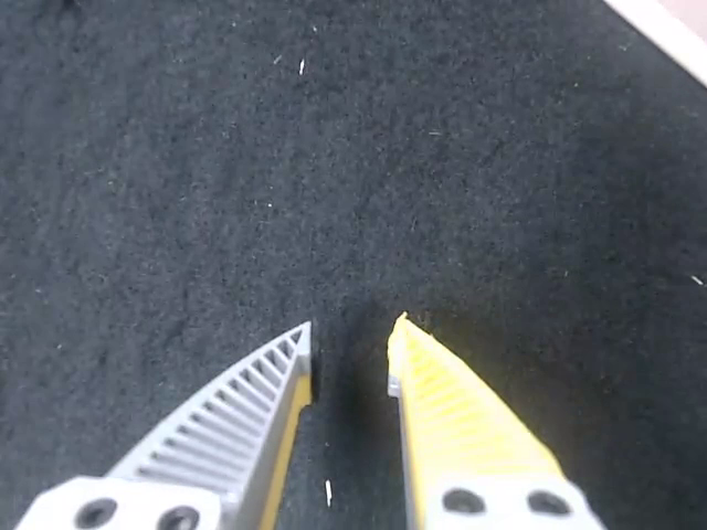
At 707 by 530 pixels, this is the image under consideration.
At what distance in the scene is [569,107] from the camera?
14.8 centimetres

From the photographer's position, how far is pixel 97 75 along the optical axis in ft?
0.51

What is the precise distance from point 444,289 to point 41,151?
5.03 inches

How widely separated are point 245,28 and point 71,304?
0.10 m

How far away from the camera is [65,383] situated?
14.2 centimetres

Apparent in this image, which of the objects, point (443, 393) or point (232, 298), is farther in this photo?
point (232, 298)

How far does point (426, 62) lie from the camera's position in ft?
0.50

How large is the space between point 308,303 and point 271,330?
0.01 metres

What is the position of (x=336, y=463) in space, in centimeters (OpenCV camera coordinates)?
(-0.1, 5.5, 13.5)

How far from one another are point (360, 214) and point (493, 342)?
0.05m

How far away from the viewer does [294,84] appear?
0.15 meters

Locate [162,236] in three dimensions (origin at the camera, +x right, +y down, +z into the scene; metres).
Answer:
(-0.052, -0.006, 0.147)

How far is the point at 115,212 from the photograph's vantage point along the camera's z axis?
14.9 centimetres

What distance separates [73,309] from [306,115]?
0.290 ft

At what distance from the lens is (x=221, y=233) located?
5.78 inches

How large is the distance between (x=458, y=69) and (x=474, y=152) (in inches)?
1.06

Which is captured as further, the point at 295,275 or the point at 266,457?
the point at 295,275

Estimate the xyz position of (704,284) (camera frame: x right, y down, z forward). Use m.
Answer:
(0.100, 0.007, 0.138)

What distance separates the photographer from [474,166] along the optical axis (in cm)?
14.7

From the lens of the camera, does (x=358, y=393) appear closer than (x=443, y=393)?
No

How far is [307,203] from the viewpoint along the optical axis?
0.15 metres
